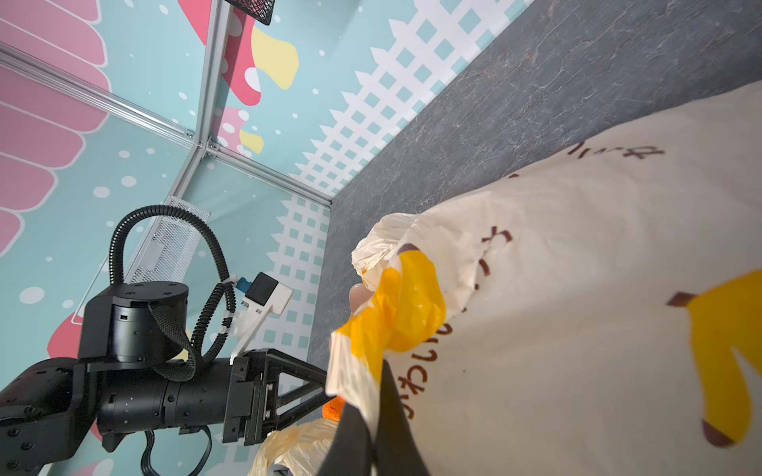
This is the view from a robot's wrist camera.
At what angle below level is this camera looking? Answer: 31°
